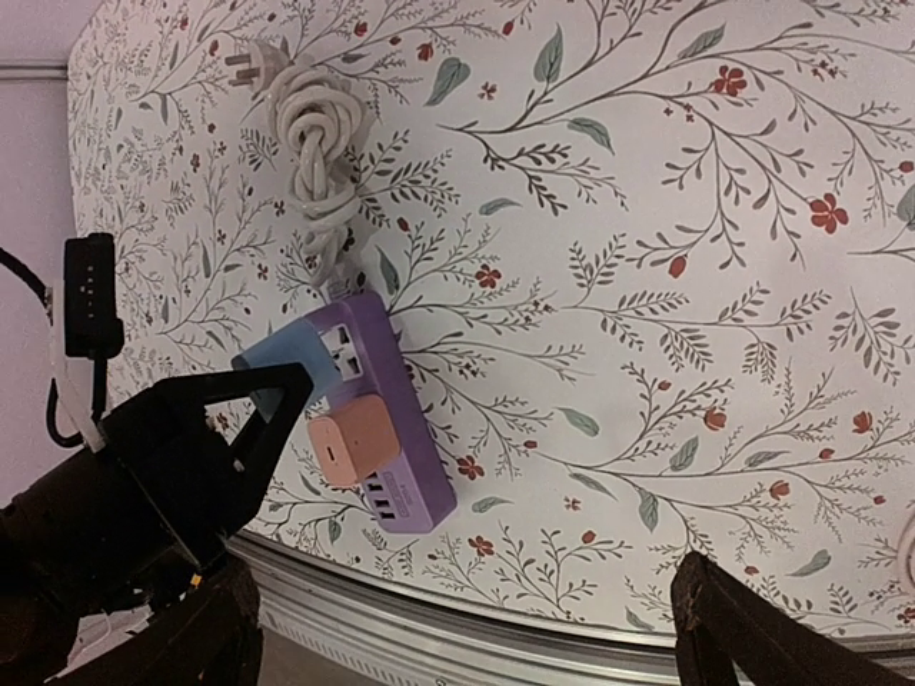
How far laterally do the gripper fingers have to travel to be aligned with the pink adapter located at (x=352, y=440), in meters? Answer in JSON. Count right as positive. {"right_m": -0.059}
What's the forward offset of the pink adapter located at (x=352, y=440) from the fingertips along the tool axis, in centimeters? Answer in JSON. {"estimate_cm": 14.8}
